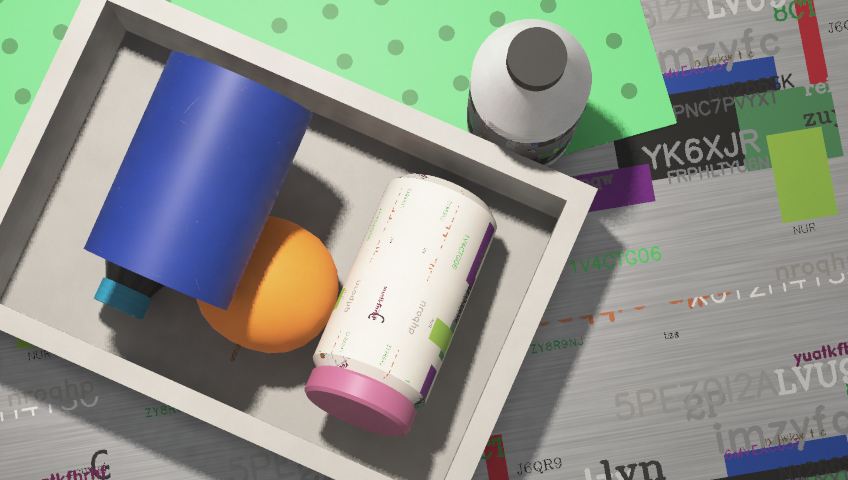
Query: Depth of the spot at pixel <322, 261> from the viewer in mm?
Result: 1058
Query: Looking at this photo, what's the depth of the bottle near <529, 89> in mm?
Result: 974
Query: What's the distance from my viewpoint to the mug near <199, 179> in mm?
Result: 971
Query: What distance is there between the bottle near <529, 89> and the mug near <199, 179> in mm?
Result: 171
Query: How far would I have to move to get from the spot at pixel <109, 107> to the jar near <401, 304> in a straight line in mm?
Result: 225
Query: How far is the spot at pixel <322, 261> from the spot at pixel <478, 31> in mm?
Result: 179
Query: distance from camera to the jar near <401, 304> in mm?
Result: 1037
